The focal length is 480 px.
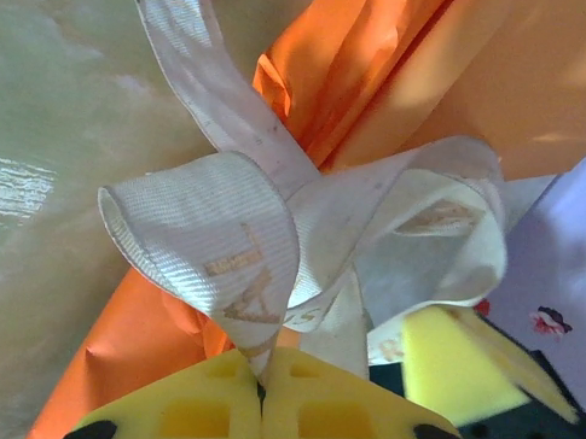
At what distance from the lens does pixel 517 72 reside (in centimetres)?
16.8

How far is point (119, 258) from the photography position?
20.5 centimetres

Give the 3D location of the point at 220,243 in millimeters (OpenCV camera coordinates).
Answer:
(-12, 4, 75)

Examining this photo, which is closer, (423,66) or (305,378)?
(305,378)

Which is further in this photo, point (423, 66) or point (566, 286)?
point (566, 286)

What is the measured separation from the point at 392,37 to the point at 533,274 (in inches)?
23.48

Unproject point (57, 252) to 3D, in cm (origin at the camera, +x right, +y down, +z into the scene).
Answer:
(-9.3, 1.3, 18.1)

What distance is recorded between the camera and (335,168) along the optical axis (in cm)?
16.6

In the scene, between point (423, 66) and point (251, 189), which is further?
point (423, 66)

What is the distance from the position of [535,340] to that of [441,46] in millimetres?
598

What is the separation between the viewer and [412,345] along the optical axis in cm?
17.1

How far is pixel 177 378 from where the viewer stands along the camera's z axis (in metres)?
0.076

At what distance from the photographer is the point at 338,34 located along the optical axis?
146mm

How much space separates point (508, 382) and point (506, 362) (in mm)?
15

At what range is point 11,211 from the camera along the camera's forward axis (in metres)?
0.157

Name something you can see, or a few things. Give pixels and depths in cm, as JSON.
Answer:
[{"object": "cream ribbon", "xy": [209, 233], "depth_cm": 7.5}]

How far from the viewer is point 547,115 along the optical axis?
0.181 metres
